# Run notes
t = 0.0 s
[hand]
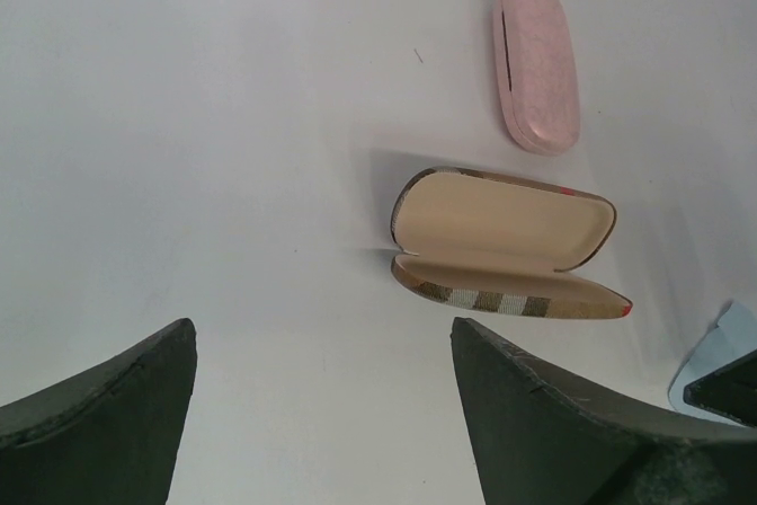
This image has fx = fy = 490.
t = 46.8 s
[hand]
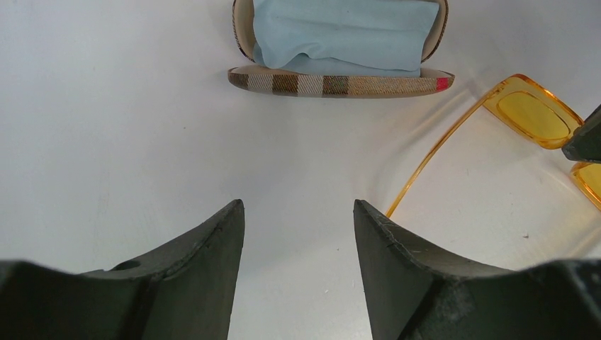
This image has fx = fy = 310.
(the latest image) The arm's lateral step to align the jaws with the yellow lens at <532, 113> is 171 millimetres right.
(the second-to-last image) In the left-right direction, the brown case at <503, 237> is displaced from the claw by 118 millimetres right.
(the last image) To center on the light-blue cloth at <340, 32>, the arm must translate right.
